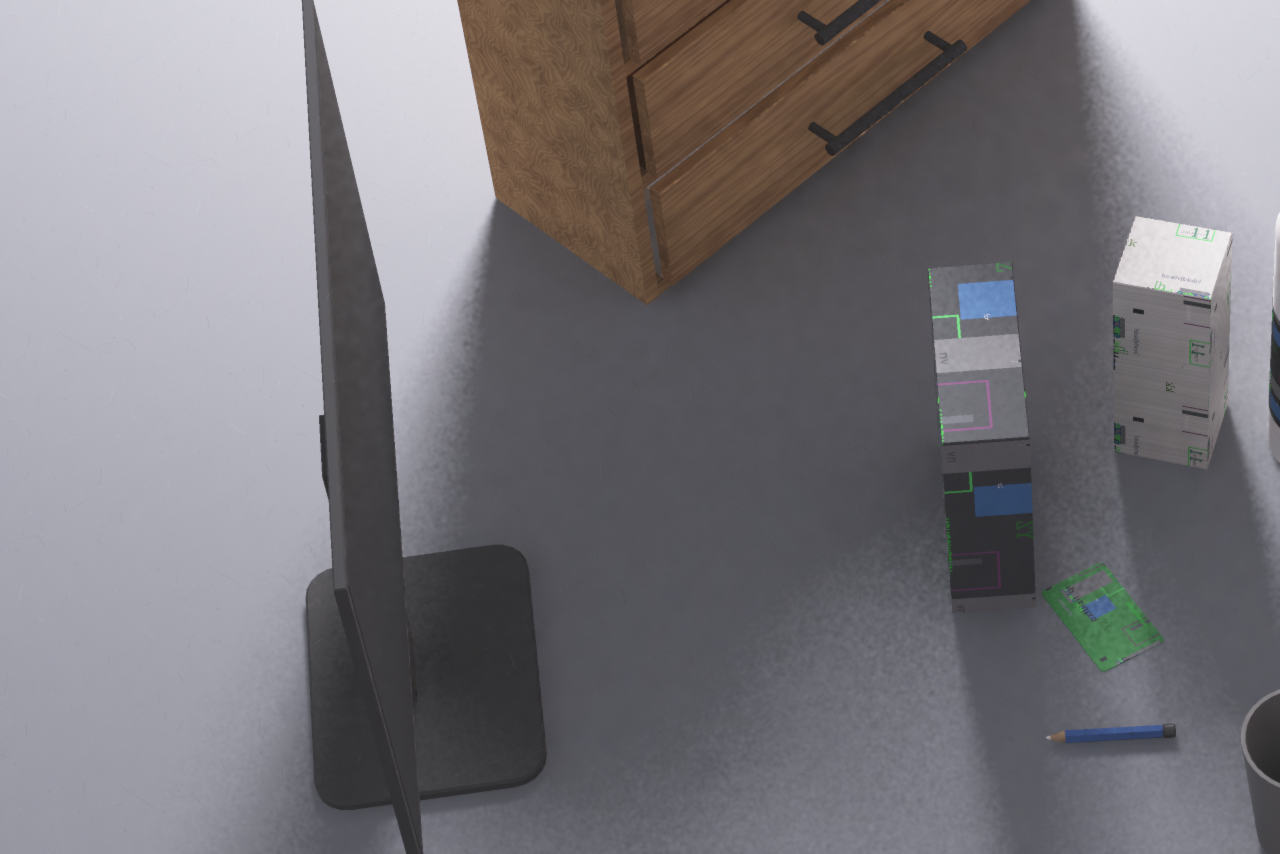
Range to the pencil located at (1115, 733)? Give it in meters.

around 2.65 m

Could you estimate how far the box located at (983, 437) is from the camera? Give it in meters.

around 2.60 m

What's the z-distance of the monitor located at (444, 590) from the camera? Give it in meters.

around 2.80 m

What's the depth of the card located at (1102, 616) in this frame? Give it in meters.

around 2.73 m

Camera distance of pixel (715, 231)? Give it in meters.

around 2.97 m

